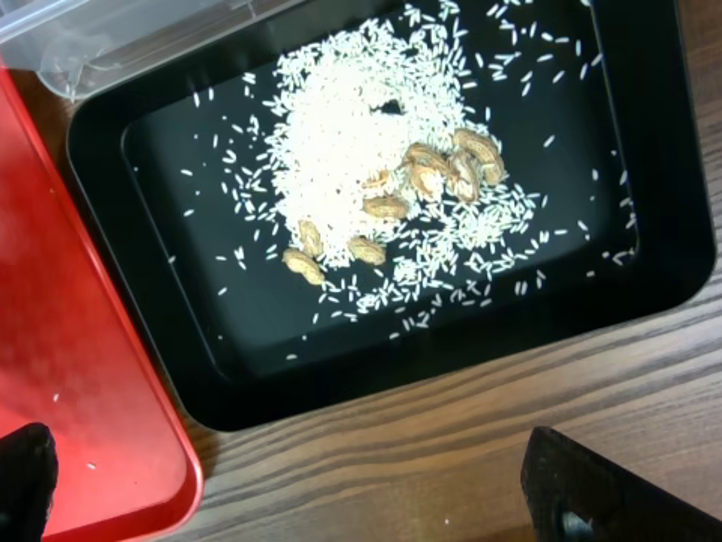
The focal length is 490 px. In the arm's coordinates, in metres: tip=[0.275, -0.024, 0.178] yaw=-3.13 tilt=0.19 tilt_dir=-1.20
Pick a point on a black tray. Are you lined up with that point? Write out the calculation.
Black tray: pixel (618, 119)
Spot straight below the gripper: (313, 252)
Error right in the image ≈ 0.151 m
Error up in the image ≈ 0.071 m
Image right, in the arm's axes = (cos(yaw), sin(yaw)) = (cos(-3.13), sin(-3.13)) = (-1.000, -0.012)
Image up, in the arm's axes = (-sin(yaw), cos(yaw)) = (0.012, -1.000)
Move = error right × image right + error up × image up = 0.151 × (-1.000, -0.012) + 0.071 × (0.012, -1.000) = (-0.150, -0.073) m
Target = tip + move = (0.275, -0.024) + (-0.150, -0.073) = (0.125, -0.097) m
Distance to move = √((-0.150)² + (-0.073)²) = 0.167 m
Lined up (within 0.02 m)? 0.167 ≥ 0.02, so no
